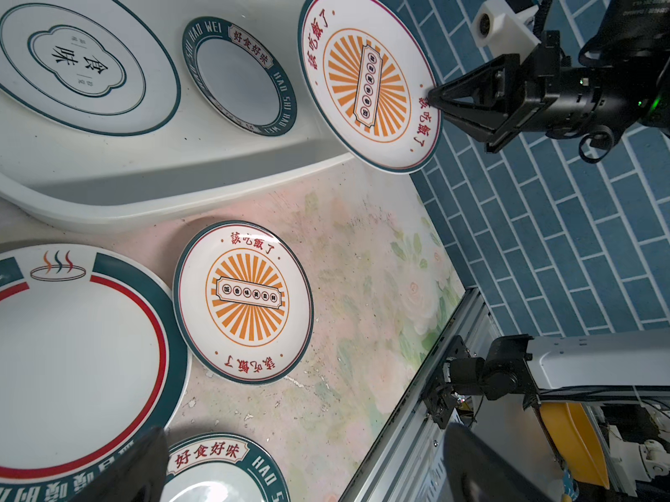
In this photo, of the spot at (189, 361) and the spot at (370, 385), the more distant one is the spot at (370, 385).
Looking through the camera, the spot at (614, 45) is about 31 centimeters away.
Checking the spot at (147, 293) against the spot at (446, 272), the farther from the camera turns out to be the spot at (446, 272).
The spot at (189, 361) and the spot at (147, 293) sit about 7 centimeters from each other.
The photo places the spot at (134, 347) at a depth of 23 centimeters.
